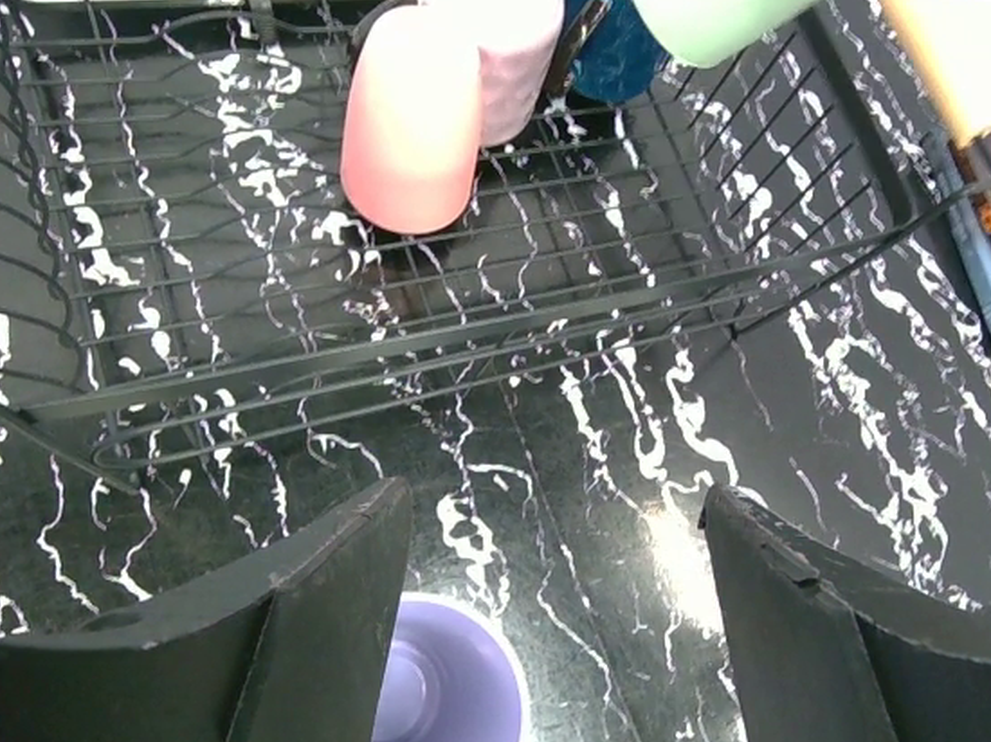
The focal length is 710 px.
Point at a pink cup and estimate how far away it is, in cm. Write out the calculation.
Position in the image: (413, 125)
Edges: (346, 111), (480, 128)
Apparent span = sqrt((480 - 346)**2 + (128 - 111)**2) = 135 px
True span ~ 6.9 cm
Distance = focal length * true span / apparent span = 710 * 6.9 / 135 = 36.3 cm
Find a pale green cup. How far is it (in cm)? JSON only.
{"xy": [705, 17], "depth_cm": 28.4}
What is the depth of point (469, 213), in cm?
46.3
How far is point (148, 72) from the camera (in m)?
0.424
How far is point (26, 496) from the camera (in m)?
0.337
